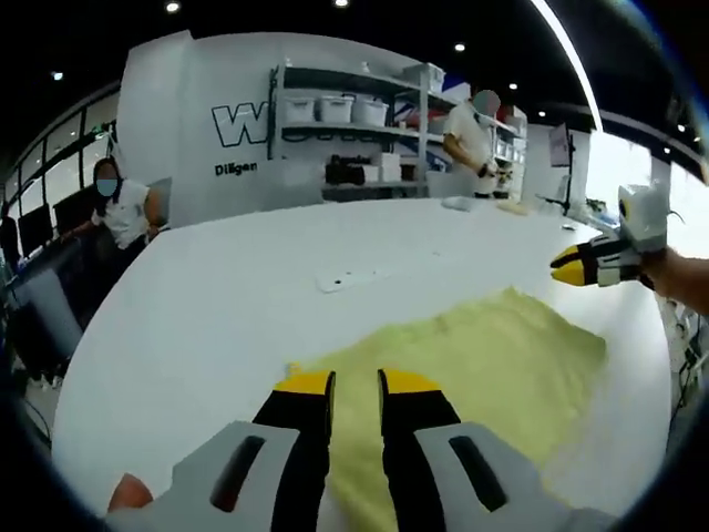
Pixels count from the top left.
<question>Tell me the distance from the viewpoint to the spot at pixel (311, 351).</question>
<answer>approximately 6 inches</answer>
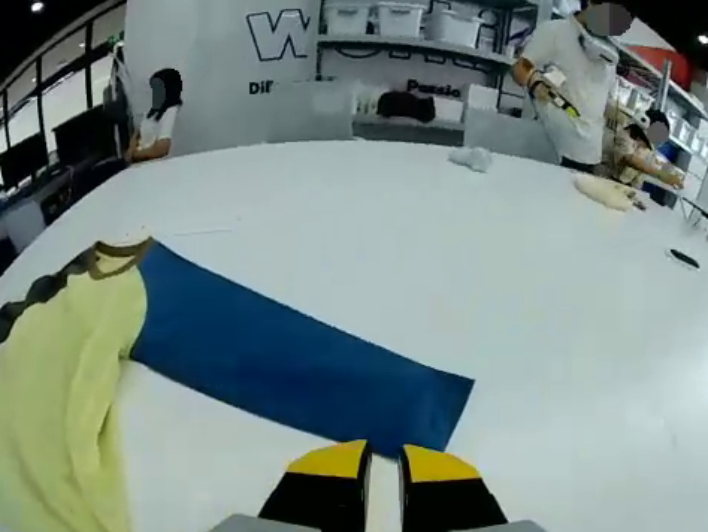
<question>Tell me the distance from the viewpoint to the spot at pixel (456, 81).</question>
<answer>approximately 73 inches</answer>
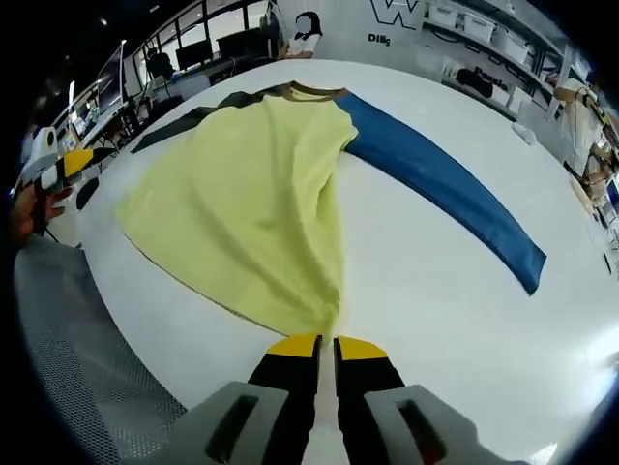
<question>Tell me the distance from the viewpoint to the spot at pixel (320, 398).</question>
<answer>approximately 4 inches</answer>
